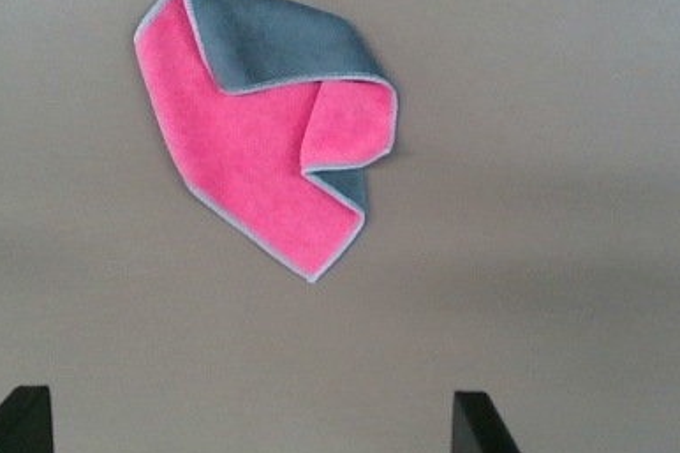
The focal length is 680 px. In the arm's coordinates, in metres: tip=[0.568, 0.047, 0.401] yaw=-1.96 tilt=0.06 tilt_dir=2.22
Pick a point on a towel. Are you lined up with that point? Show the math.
Towel: at (273, 101)
Spot straight below the gripper: (300, 148)
Gap right in the image ≈ -0.023 m
Gap up in the image ≈ 0.037 m
Image right, in the arm's axes = (cos(yaw), sin(yaw)) = (cos(-1.96), sin(-1.96)) = (-0.379, -0.925)
Image up, in the arm's axes = (-sin(yaw), cos(yaw)) = (0.925, -0.379)
Move = gap right × image right + gap up × image up = -0.023 × (-0.379, -0.925) + 0.037 × (0.925, -0.379) = (0.043, 0.007) m
Target = tip + move = (0.568, 0.047) + (0.043, 0.007) = (0.611, 0.054) m
Length of the move = √(0.043² + 0.007²) = 0.044 m
Lined up (within 0.02 m)? 0.044 ≥ 0.02, so no
